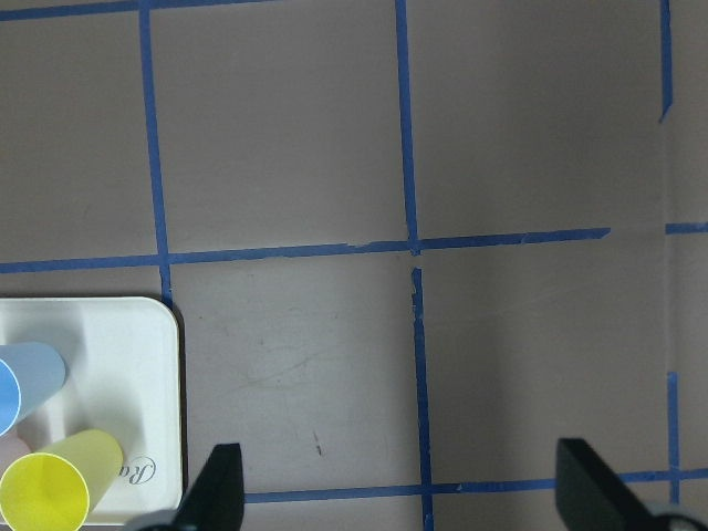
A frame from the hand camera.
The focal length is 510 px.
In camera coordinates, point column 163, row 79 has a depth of 48.3 centimeters.
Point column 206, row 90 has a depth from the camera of 48.3 centimeters.
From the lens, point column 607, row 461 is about 49.9 centimeters away.
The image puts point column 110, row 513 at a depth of 50.5 centimeters.
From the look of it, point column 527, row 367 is 49.4 centimeters from the camera.
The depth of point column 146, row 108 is 48.5 centimeters.
